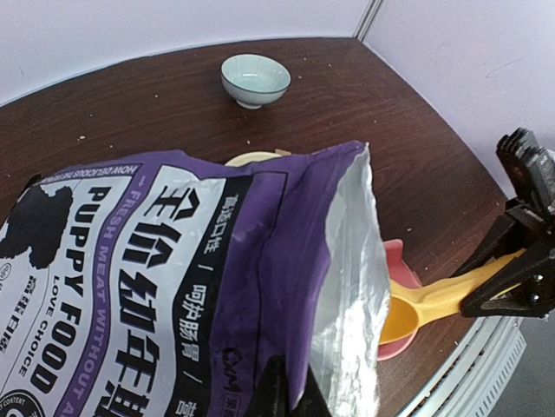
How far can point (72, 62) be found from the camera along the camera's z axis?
396 millimetres

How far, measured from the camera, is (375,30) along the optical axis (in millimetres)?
732

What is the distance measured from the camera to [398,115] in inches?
22.39

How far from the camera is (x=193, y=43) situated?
1.739ft

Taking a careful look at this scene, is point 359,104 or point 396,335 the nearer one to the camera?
point 396,335

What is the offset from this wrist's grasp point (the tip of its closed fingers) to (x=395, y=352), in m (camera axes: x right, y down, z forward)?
(0.111, 0.085, 0.170)

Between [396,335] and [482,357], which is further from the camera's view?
[482,357]

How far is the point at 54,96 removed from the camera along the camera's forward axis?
0.364 m

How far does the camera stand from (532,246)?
158 mm

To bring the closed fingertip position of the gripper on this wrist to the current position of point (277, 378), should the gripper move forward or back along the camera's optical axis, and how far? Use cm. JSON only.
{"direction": "back", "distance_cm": 1.8}

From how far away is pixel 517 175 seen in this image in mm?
156

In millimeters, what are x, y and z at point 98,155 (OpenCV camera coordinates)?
(-255, -84, 337)

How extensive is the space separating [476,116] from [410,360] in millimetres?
613

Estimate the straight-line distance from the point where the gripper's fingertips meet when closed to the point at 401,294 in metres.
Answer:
0.126

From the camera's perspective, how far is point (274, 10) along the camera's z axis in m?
0.566

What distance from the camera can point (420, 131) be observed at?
563 millimetres

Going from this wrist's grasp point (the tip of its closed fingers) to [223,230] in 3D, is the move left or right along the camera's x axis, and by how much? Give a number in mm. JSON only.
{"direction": "left", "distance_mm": 33}

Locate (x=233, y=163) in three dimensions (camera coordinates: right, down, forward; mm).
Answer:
(-59, -61, 327)

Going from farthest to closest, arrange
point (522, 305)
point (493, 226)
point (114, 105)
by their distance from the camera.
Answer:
1. point (114, 105)
2. point (493, 226)
3. point (522, 305)

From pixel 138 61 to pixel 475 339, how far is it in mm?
744

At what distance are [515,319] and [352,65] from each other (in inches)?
25.43

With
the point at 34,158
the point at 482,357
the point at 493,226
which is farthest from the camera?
the point at 482,357

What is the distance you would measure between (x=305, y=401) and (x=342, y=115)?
510 mm

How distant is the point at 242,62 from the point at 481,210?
1.731 feet

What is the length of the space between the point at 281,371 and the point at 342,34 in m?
0.897

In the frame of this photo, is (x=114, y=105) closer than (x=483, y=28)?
Yes

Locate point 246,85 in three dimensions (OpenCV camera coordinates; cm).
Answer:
(-6.3, -21.5, 44.5)
